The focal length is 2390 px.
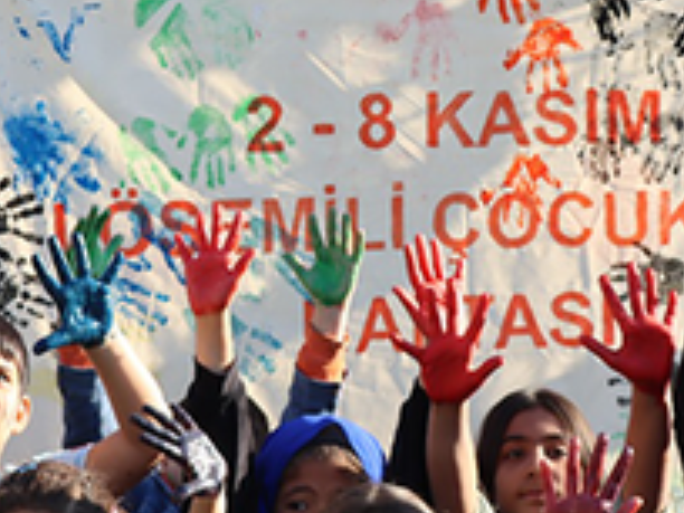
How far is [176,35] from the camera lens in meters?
5.58

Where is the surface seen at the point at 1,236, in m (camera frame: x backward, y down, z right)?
(-5.43, -0.05, -0.77)

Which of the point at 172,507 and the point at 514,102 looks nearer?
the point at 172,507

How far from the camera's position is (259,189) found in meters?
5.51

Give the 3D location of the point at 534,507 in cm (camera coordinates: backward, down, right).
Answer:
(-416, 44, 34)

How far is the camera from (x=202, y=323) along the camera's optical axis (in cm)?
422

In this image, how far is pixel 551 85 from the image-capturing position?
556 cm

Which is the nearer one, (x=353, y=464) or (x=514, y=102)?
(x=353, y=464)

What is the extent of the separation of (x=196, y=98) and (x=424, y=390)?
155cm

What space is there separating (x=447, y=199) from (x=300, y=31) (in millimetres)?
527

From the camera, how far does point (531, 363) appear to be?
17.7ft

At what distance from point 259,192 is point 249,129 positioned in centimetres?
15

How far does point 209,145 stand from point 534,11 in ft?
2.70

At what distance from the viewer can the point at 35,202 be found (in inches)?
215

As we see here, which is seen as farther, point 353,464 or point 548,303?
point 548,303

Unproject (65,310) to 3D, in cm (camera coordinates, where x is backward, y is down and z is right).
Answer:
(-394, 9, -46)

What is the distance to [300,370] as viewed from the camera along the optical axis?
14.7 ft

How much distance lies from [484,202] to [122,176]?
2.74 feet

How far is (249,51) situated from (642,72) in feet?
3.00

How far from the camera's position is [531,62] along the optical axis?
5.56 meters

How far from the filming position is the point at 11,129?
18.0 feet
